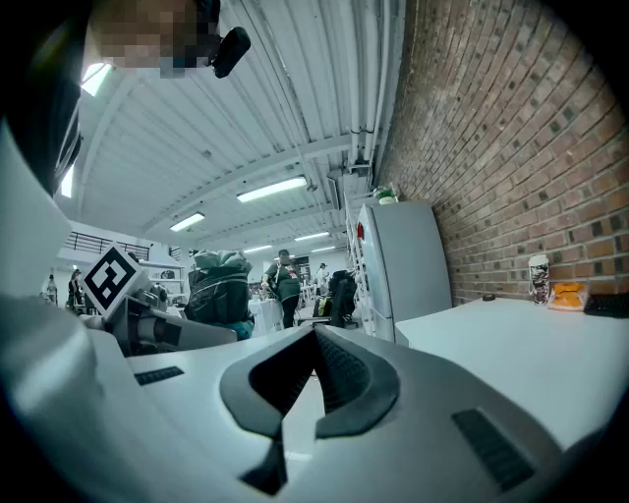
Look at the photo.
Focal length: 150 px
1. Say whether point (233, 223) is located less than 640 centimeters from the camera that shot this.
yes
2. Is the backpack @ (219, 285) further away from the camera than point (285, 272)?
no
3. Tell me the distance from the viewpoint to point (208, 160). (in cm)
171.6 centimeters
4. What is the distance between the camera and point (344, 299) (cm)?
251.6 centimeters
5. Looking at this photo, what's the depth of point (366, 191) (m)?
2.687 meters
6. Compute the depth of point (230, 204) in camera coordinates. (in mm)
2935 millimeters
